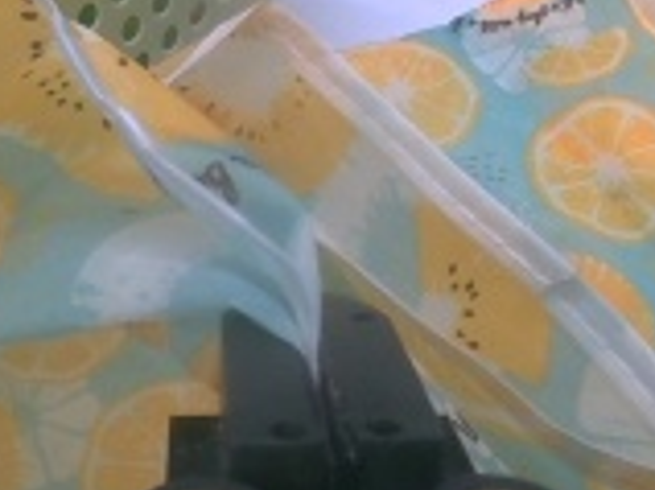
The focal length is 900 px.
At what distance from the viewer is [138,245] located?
0.444ft

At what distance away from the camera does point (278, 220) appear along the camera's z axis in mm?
127

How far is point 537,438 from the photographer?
0.19 metres

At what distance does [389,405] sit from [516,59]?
228 millimetres

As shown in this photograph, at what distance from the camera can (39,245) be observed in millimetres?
141

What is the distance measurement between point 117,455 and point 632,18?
22.8 centimetres

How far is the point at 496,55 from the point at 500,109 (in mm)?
21

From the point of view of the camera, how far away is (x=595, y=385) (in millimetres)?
193

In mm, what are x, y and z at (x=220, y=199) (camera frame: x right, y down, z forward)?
(-15, -6, 123)

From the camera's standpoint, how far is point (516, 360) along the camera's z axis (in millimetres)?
196

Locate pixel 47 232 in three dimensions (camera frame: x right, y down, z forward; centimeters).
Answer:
(-4.5, -0.2, 14.0)

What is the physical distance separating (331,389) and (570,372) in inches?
4.55

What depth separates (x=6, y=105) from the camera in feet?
0.42

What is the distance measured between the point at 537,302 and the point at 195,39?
0.576 ft

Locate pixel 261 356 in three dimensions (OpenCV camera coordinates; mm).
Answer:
(-8, 13, 100)

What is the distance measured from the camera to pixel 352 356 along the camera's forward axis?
97 millimetres

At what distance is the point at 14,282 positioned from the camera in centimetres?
14.3
